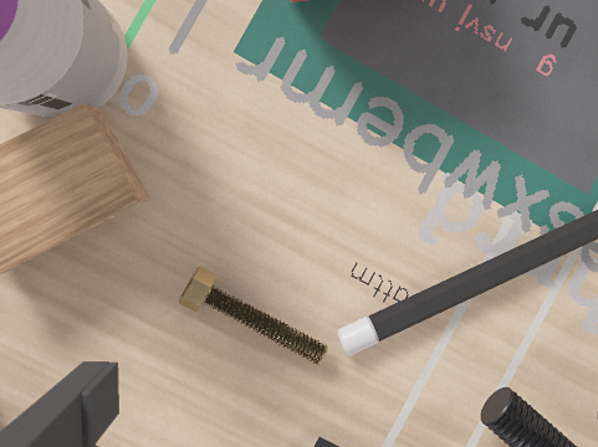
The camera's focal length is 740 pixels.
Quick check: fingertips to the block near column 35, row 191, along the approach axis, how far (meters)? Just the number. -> 0.080
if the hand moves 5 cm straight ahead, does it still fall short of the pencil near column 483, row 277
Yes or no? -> Yes.
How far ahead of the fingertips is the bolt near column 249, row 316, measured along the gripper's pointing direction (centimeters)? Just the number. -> 10.3
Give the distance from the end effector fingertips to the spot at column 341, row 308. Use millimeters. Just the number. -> 117
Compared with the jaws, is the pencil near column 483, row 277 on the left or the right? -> right
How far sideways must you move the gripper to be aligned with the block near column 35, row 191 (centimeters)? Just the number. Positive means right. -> -9.8
